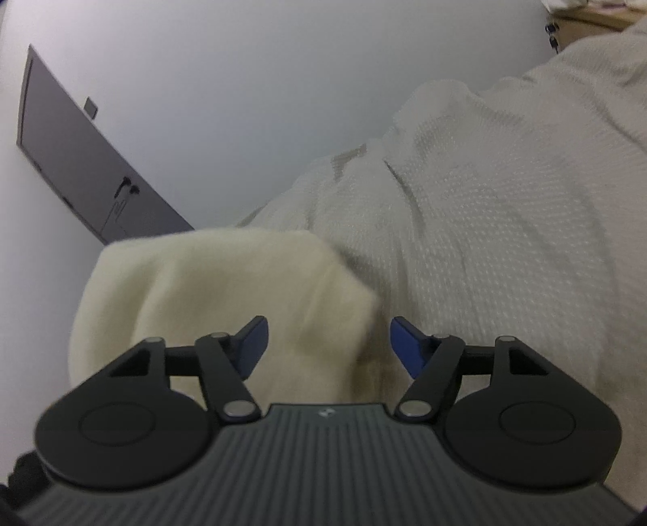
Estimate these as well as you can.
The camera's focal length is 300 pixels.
[request] Estimate the distance that separates pixel column 426, row 135 and pixel column 584, row 238. Answer in inches. A rough figure will do.
[reply] 8
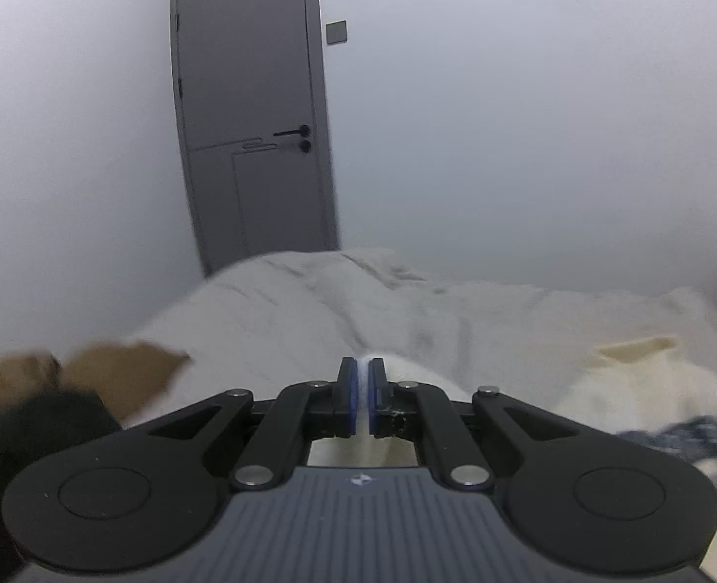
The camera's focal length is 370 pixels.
[request] Estimate the distance that separates pixel column 490, row 372 and pixel column 473, row 113. Answer in inches. A rough figure will do.
[reply] 34
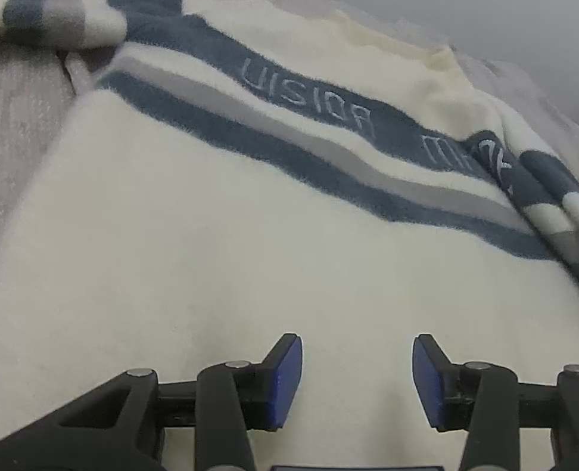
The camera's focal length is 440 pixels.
[request] Estimate the distance that separates pixel column 238, row 316 and pixel column 199, row 49. Answer in inches. A rough figure will do.
[reply] 9
